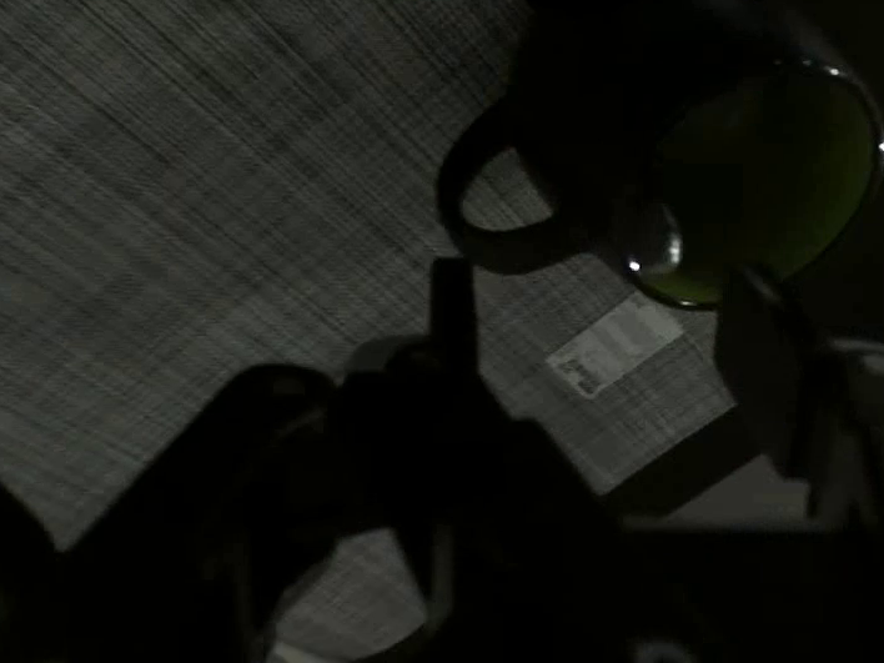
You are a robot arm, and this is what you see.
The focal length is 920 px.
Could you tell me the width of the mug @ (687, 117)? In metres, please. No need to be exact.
about 0.12 metres

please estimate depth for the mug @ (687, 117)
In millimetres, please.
about 248 millimetres

